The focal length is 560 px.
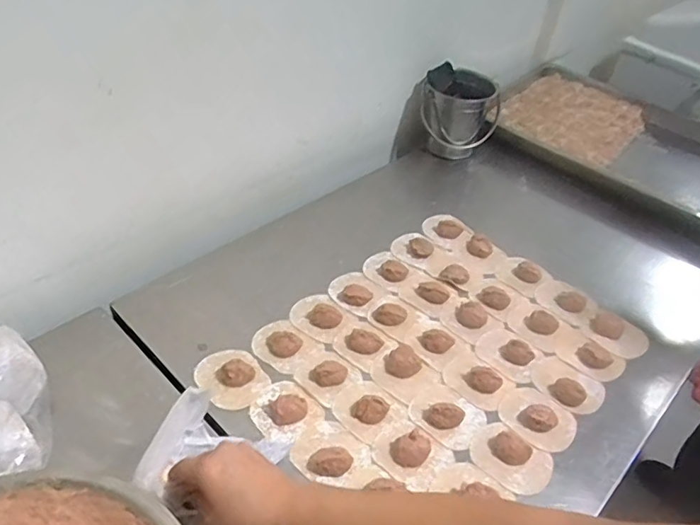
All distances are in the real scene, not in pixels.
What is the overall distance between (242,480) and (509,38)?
1189mm

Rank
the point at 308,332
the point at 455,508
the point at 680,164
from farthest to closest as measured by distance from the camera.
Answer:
the point at 680,164 → the point at 308,332 → the point at 455,508

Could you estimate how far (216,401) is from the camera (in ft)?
2.174

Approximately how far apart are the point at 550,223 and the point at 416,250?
0.322 m

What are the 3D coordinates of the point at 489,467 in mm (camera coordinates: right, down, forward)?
(156, 229, 619)

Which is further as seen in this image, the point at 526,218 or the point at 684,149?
the point at 684,149

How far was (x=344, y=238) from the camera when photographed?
88.8 centimetres

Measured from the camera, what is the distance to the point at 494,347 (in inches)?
29.40

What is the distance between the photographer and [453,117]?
1059mm

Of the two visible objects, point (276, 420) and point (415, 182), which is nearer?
point (276, 420)

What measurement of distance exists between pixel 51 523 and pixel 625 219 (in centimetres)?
96.0

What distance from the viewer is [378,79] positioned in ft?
3.281

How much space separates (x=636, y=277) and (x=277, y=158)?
65.5 cm

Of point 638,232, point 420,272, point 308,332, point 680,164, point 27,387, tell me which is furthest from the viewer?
point 680,164

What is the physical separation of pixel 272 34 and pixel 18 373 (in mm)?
549

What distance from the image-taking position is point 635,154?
117.5cm

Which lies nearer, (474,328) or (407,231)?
(474,328)

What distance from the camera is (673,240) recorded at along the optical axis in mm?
968

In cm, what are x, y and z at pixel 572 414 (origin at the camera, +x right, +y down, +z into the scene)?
(27.4, 18.7, 67.4)

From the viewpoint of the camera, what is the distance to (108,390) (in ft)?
2.233

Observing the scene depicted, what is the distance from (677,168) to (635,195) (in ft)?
0.908

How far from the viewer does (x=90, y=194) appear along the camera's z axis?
0.765m

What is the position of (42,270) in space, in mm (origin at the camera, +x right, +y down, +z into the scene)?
(-391, 10, 738)
